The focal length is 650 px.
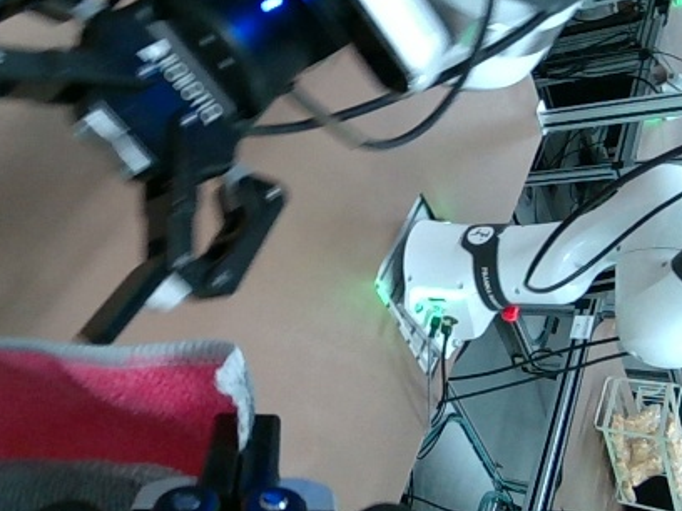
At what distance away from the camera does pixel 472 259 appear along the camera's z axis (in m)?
0.96

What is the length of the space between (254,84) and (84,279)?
14.02 inches

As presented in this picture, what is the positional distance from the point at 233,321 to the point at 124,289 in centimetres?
45.7

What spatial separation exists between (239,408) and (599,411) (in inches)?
76.34

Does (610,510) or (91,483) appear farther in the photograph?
(610,510)

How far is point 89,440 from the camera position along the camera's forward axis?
196 mm

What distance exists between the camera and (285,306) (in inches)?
30.98

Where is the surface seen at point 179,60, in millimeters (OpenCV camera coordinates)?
(-70, -84, 269)

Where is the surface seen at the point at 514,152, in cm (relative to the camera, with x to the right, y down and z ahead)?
(37.0, -22.3, 141.9)

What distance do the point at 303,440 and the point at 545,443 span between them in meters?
1.07

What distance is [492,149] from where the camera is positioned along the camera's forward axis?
4.345 feet

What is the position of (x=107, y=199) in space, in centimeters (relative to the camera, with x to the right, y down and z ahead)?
(-21.6, -5.2, 58.1)

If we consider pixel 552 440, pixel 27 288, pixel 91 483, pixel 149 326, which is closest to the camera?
pixel 91 483

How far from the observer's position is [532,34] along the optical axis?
327 mm

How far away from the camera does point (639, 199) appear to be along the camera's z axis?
83.1 cm

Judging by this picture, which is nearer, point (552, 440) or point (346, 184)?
point (346, 184)

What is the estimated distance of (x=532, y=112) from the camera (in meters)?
1.53

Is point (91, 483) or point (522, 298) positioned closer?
point (91, 483)

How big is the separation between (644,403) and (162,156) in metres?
2.15

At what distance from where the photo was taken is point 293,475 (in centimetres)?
78.9

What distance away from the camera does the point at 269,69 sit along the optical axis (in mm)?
279

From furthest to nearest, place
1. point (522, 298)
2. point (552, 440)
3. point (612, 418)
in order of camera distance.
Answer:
point (612, 418), point (552, 440), point (522, 298)
